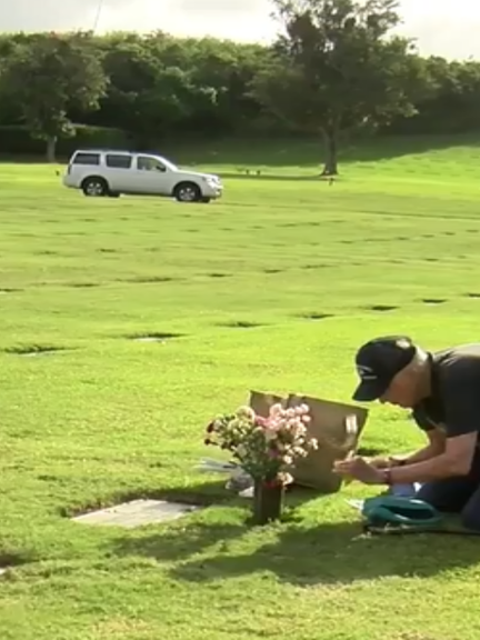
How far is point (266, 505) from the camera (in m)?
6.855
